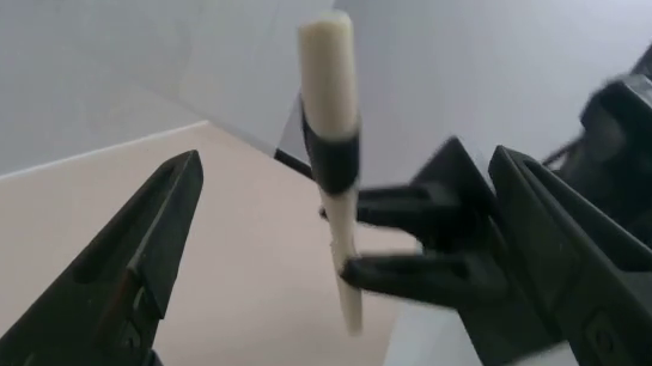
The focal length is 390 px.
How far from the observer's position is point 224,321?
0.45 metres

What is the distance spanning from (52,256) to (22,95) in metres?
0.23

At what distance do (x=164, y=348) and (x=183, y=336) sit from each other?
25mm

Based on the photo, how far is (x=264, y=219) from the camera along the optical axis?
2.231 feet

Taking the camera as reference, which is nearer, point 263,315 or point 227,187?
point 263,315

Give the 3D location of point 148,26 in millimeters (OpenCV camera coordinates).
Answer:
(-288, -253, 622)

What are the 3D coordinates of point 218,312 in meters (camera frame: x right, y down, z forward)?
(-0.128, 0.154, 0.459)

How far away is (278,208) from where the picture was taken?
0.73 metres

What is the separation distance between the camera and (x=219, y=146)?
0.84 metres

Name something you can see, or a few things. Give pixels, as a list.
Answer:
- cream slotted utensil (329, 91)

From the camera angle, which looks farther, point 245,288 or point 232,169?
point 232,169

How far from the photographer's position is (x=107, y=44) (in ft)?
1.87

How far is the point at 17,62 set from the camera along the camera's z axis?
1.525 ft

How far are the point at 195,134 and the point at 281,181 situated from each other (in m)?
0.21

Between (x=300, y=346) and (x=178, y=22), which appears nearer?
(x=300, y=346)

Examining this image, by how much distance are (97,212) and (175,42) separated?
0.34 metres

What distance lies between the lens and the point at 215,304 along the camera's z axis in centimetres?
46.9

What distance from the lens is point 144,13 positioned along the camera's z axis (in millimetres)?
598
